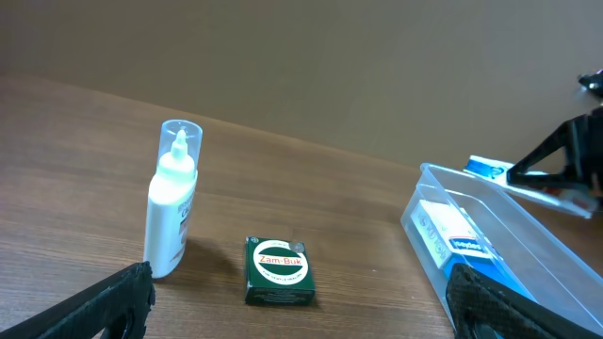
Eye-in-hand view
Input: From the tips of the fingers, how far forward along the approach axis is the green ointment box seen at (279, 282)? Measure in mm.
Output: 136
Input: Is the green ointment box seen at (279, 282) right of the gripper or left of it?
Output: left
